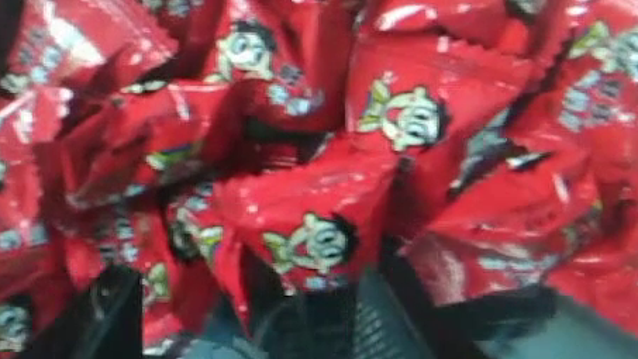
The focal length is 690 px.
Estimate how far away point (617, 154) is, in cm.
12.3
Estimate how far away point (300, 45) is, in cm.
12.6
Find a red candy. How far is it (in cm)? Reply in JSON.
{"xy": [526, 217], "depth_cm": 12.2}
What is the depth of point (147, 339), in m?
0.139
